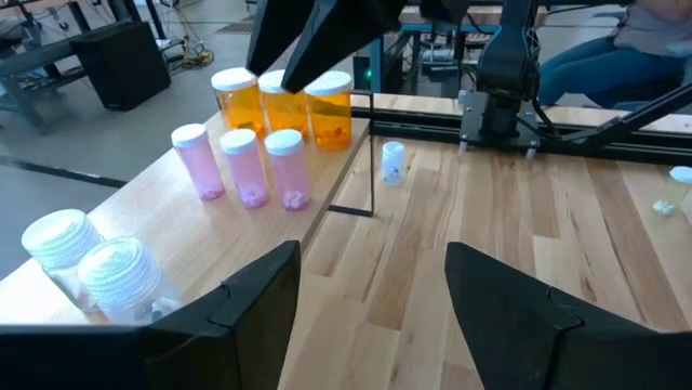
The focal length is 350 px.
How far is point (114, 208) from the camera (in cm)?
30.4
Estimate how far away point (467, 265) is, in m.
0.09
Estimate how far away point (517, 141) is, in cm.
56.9
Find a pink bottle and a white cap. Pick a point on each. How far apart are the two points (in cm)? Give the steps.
Pink bottle: pixel (188, 137), depth ≈ 27.0 cm
White cap: pixel (282, 141), depth ≈ 25.3 cm
Difference in the image plane ≈ 7.7 cm
Depth difference = 27.0 - 25.3 = 1.7 cm
Distance = sqrt(difference in the image plane^2 + depth difference^2) = sqrt(7.7^2 + 1.7^2) = 7.9 cm
